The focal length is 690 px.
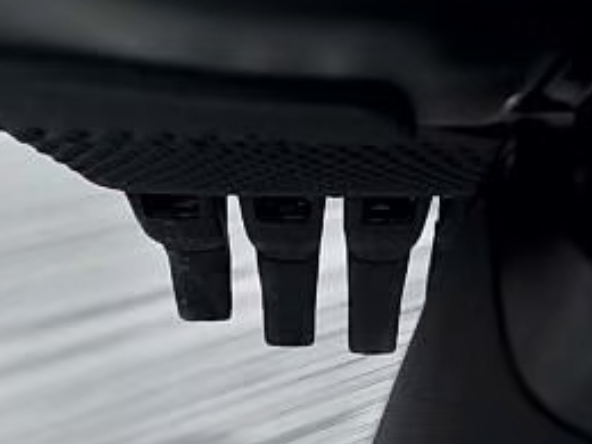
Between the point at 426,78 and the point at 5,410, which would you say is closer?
the point at 426,78

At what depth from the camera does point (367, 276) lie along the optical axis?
0.550 feet

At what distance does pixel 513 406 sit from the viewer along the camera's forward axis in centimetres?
5.8

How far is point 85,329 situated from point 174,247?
0.435 metres

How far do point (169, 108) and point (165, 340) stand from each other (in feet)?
1.739

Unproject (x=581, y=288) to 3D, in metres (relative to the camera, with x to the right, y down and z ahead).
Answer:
(0.023, 0.005, 0.053)

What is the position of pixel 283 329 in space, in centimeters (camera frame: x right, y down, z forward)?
(-0.4, 3.3, 21.1)

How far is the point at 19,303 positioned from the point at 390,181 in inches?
21.64

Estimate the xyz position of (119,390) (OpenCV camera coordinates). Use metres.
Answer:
(-0.142, 0.136, 0.553)

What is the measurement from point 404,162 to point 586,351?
0.091 ft

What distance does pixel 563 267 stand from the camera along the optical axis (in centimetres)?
5.5

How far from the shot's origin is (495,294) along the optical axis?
2.33 inches

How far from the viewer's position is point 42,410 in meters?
0.538

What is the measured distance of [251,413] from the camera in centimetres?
56.1

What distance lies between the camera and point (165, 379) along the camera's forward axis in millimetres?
562

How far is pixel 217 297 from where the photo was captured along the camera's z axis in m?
0.196

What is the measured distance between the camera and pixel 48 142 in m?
0.078

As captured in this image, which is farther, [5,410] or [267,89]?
[5,410]

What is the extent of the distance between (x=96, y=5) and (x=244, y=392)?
1.753 feet

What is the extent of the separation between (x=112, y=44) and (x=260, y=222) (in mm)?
101
